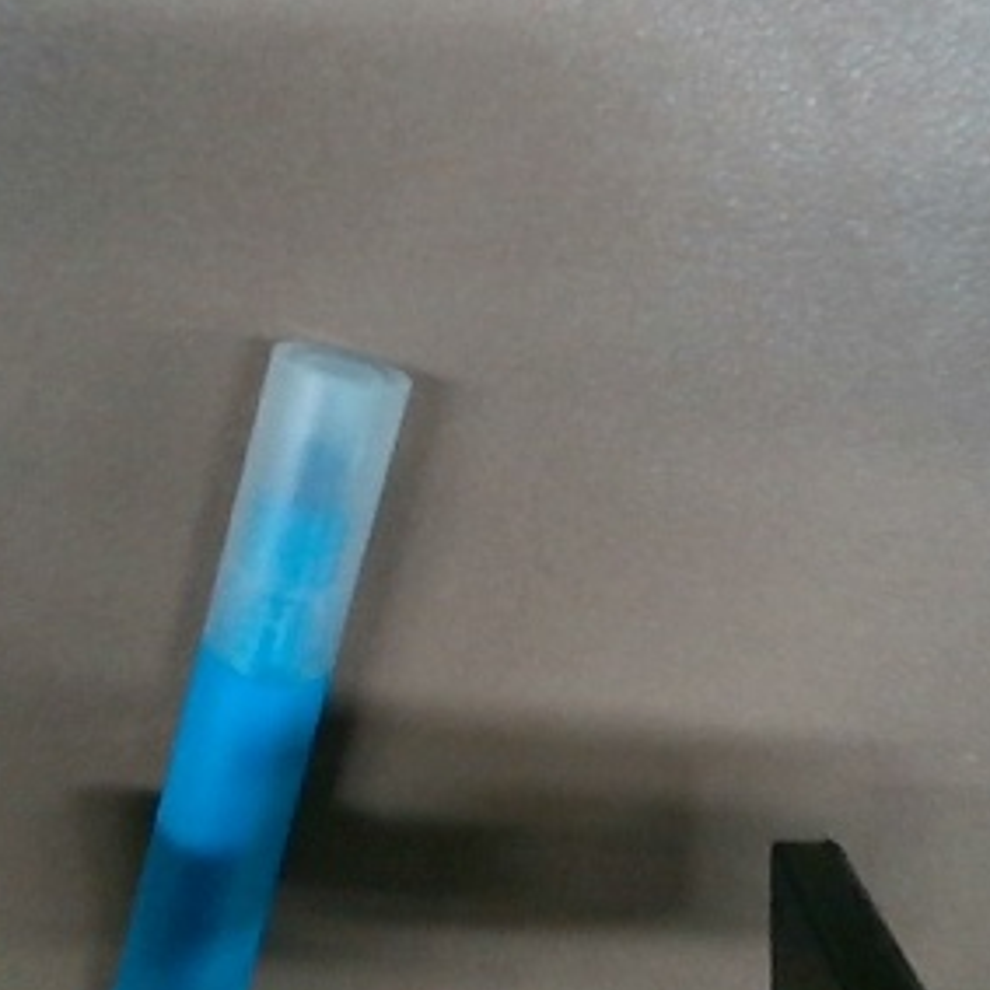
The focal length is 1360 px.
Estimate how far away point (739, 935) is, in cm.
16.3
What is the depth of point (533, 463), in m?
0.152
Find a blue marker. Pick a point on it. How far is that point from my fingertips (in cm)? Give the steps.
Where the fingertips would meet: at (373, 869), depth ~ 16.4 cm
Blue marker: at (327, 421), depth ~ 14.6 cm
Ahead = object depth - fingertip depth = 14.6 - 16.4 = -1.8 cm
Right of the fingertips ~ -0.4 cm
Down from the fingertips ~ -5.5 cm
Distance = sqrt(ahead**2 + right**2 + down**2) = sqrt((-1.8)**2 + (-0.4)**2 + (-5.5)**2) = 5.8 cm
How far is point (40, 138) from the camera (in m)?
0.146
